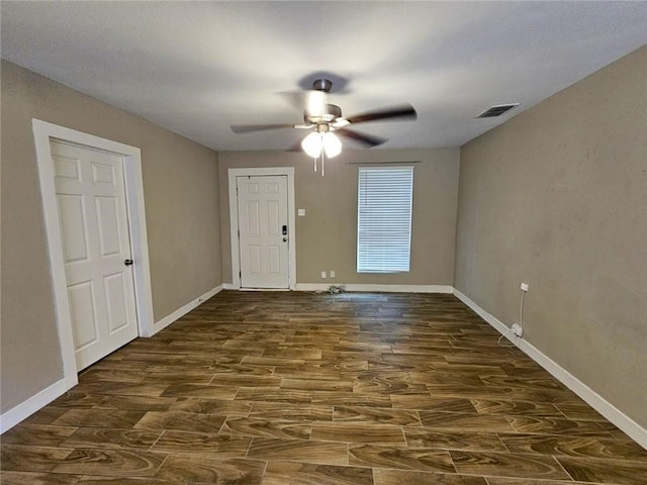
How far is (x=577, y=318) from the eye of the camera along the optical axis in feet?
7.31

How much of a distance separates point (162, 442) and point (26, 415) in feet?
3.53

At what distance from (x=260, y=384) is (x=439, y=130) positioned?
3.55 meters

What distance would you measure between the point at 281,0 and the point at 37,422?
3007 mm

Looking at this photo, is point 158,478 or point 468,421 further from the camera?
point 468,421

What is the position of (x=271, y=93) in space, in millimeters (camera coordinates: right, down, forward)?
(-443, -1269, 2396)

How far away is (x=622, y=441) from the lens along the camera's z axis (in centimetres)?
176

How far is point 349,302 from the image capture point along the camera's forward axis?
4.37 m

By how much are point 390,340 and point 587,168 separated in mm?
2301

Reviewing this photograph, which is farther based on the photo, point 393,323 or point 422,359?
point 393,323

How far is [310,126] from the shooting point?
89.4 inches

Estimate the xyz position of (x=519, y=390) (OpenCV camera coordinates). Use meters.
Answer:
(1.56, 1.18, 2.25)

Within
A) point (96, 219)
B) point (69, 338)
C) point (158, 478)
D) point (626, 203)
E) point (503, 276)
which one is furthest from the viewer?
point (503, 276)

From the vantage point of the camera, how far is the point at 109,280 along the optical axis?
2.86 m

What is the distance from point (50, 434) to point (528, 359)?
12.6ft

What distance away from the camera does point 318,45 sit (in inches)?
66.9

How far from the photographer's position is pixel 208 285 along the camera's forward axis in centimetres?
465

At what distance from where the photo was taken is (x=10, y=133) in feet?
6.15

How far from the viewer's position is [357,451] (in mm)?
1698

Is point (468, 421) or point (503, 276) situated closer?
point (468, 421)

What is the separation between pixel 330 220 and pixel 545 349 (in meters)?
3.30

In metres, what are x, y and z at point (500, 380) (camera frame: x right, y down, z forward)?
(1.50, 1.17, 2.38)

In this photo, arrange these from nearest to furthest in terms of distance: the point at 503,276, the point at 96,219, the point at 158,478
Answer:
the point at 158,478, the point at 96,219, the point at 503,276
